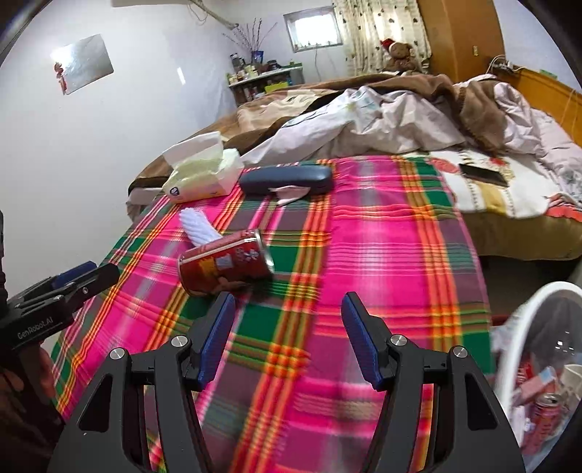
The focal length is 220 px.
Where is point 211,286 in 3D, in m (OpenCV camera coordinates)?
(-0.068, 0.041, 0.199)

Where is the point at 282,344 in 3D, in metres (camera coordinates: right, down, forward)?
(-0.002, 0.084, 0.171)

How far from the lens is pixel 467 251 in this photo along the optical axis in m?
0.177

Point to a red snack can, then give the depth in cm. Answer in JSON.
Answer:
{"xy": [226, 262], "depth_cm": 19.4}

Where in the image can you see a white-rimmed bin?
(527,328)

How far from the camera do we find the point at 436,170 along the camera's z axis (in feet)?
0.922

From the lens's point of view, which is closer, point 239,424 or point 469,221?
point 239,424

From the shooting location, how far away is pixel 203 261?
19.6 centimetres

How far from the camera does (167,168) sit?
62.2 cm

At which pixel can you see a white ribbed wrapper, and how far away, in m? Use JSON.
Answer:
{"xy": [198, 227], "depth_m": 0.270}

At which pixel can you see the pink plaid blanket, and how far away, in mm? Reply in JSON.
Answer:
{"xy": [382, 255], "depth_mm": 207}

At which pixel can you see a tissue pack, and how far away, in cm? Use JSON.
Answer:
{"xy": [202, 171], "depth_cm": 35.2}

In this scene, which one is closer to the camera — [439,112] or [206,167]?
[206,167]

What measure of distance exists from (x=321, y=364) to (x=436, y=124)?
744 millimetres

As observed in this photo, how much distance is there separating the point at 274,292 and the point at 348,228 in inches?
4.21

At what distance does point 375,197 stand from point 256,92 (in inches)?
95.25

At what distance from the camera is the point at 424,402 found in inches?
4.13

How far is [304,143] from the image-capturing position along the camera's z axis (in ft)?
1.674

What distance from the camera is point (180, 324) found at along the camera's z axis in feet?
0.680

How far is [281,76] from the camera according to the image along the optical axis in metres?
1.881

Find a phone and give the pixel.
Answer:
(482,175)

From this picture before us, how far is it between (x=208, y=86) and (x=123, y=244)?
6.663 ft

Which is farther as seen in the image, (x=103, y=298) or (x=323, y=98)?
(x=323, y=98)
